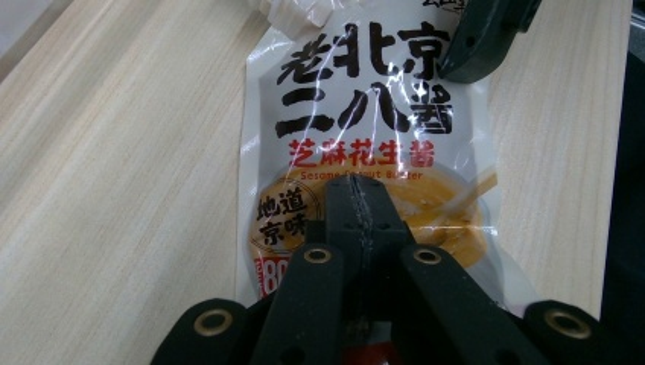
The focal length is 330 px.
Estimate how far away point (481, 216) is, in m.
0.113
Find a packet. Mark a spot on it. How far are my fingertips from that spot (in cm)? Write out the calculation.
Where the fingertips would meet: at (350, 204), depth ≈ 11.4 cm
Packet: at (355, 110), depth ≈ 10.5 cm
Ahead = object depth - fingertip depth = 10.5 - 11.4 = -0.9 cm
Right of the fingertips ≈ 0.1 cm
Down from the fingertips ≈ -3.1 cm
Total distance = √(ahead² + right² + down²) = √((-0.9)² + 0.1² + (-3.1)²) = 3.2 cm
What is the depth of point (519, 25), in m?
0.097
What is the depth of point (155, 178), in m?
0.113
